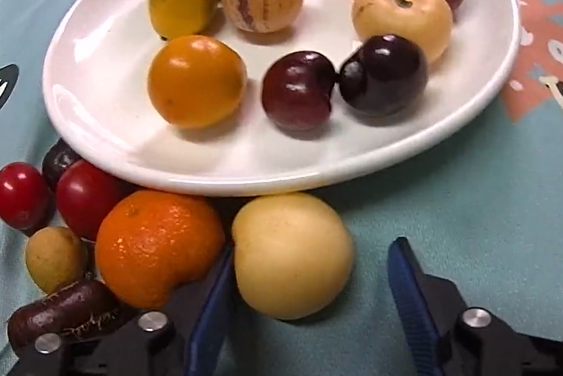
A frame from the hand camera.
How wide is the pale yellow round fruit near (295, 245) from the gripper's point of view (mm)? 34 mm
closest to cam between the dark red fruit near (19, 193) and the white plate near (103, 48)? the dark red fruit
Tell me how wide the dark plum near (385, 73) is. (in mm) 34 mm
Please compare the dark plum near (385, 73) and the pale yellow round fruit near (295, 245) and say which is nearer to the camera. the pale yellow round fruit
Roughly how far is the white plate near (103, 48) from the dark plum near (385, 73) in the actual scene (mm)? 169 mm
